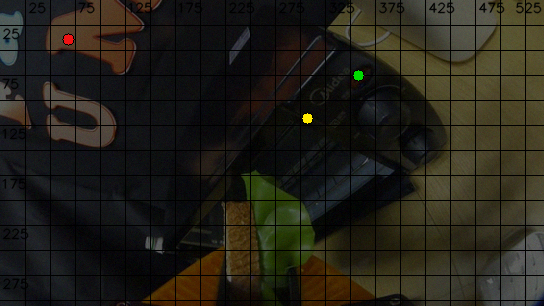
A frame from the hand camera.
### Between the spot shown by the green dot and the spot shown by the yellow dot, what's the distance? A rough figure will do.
The spot shown by the yellow dot lies at a distance from the spot shown by the green dot of about 4 centimetres.

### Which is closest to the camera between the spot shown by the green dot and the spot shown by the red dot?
Looking at the spot shown by the green dot and the spot shown by the red dot, what sits nearer the lens is the spot shown by the green dot.

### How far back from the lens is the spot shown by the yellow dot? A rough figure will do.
The depth at the spot shown by the yellow dot is 13 centimetres.

